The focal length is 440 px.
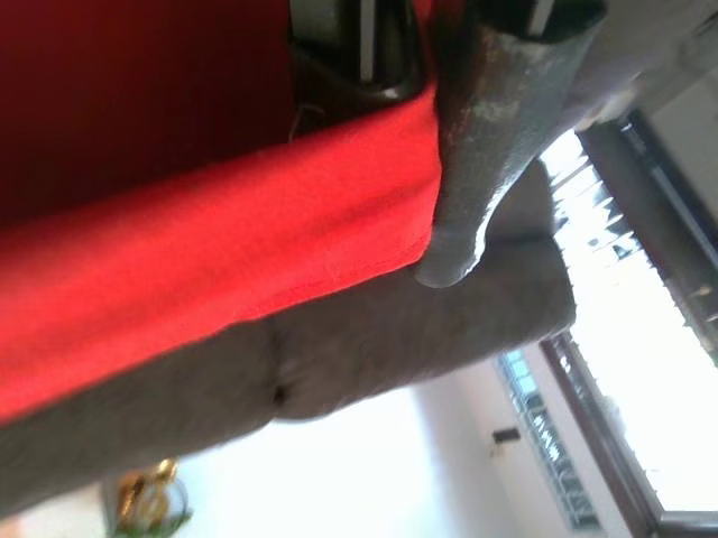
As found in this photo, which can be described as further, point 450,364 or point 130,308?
point 450,364

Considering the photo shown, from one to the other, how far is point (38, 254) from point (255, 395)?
580 mm

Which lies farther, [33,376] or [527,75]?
[33,376]

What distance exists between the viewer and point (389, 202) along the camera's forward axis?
0.064 metres

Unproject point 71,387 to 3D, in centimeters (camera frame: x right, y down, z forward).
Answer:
(-5.6, 2.2, 8.4)

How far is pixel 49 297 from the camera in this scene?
2.75 inches

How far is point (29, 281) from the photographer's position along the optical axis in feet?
0.227

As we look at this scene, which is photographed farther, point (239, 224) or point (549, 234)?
point (549, 234)

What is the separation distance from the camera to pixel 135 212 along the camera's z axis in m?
0.068

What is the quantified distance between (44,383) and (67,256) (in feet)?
0.090

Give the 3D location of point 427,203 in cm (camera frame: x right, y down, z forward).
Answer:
(1.0, -1.1, 6.6)

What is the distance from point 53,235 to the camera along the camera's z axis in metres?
0.069

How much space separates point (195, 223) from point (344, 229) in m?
0.024

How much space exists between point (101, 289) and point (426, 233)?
0.175 feet

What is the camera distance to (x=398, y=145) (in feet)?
0.204

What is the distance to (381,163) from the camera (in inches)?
2.46

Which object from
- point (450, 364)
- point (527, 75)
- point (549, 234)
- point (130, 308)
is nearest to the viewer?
point (527, 75)

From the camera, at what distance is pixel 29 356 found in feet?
0.238

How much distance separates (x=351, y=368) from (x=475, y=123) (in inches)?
25.48

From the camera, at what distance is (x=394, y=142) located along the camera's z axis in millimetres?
62

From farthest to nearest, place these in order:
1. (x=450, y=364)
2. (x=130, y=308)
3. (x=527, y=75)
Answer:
(x=450, y=364) > (x=130, y=308) > (x=527, y=75)

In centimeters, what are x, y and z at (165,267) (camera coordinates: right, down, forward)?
(-3.2, -0.1, 7.2)

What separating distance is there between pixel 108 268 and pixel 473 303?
767 millimetres
